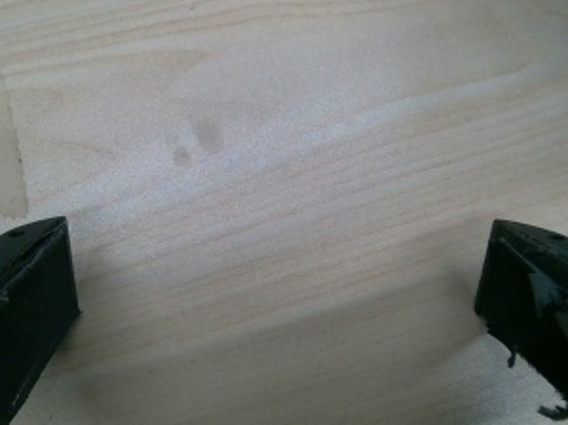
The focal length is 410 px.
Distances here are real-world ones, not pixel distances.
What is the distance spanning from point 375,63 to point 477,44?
3.0 cm

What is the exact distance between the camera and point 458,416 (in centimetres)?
9.8

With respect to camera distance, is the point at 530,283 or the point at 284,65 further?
the point at 284,65

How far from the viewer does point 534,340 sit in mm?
78

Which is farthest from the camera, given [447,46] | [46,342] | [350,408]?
[447,46]

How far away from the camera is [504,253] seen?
83 millimetres

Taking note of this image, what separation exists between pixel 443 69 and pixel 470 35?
1.4 cm

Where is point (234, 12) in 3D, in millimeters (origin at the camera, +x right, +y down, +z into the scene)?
(-14, -57, 117)

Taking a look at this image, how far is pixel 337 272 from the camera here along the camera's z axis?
0.102 meters

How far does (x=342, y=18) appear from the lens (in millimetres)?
119

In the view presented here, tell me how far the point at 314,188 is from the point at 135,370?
0.062 meters

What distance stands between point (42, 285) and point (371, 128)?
86mm

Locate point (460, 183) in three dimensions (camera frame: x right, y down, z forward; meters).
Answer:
(0.045, -0.008, 0.111)

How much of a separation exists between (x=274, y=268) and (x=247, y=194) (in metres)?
0.020

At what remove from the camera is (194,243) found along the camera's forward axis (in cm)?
10.0

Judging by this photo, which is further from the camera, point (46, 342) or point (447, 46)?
point (447, 46)

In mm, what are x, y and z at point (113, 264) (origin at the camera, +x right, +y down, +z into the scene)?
(-42, 13, 97)

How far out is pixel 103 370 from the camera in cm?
9.1

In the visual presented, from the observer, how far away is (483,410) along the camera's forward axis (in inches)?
3.87

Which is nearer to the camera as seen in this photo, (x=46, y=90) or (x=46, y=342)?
(x=46, y=342)

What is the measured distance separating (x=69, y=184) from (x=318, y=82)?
0.071 metres

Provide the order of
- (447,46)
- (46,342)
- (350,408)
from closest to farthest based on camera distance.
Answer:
(46,342) → (350,408) → (447,46)

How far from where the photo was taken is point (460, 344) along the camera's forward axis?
0.332 feet
